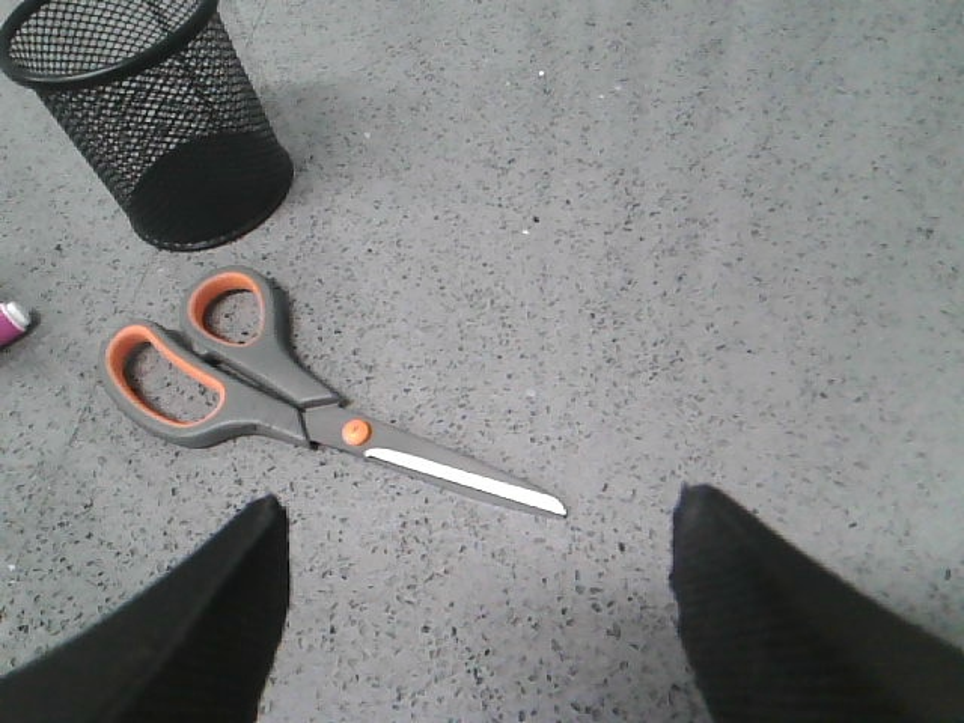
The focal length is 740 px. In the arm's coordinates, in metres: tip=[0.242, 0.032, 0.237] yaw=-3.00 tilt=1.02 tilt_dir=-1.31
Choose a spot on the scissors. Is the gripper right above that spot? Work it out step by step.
Scissors: at (273, 398)
Where the gripper would land: (577, 708)
Gap right in the image ≈ -0.102 m
Gap up in the image ≈ 0.111 m
Image right, in the arm's axes = (cos(yaw), sin(yaw)) = (cos(-3.00), sin(-3.00)) = (-0.990, -0.141)
Image up, in the arm's axes = (-sin(yaw), cos(yaw)) = (0.141, -0.990)
Move = gap right × image right + gap up × image up = -0.102 × (-0.990, -0.141) + 0.111 × (0.141, -0.990) = (0.117, -0.096) m
Goal = tip + move = (0.242, 0.032) + (0.117, -0.096) = (0.359, -0.064) m
Distance to move = √(0.117² + (-0.096)²) = 0.151 m
Lined up (within 0.02 m)? 0.151 ≥ 0.02, so no
